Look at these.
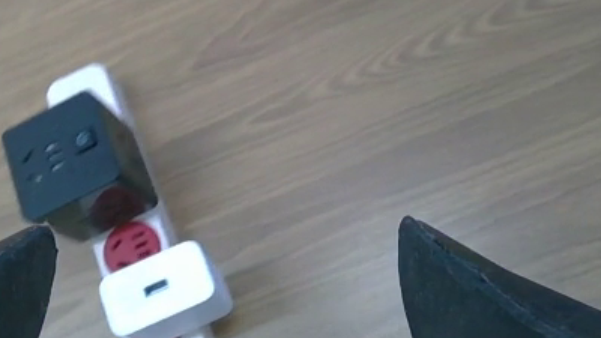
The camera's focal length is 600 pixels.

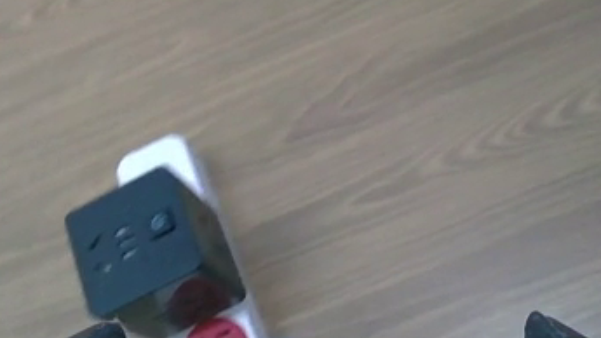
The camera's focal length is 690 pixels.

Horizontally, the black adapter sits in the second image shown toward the left.
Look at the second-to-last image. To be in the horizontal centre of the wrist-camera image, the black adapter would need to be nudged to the right.
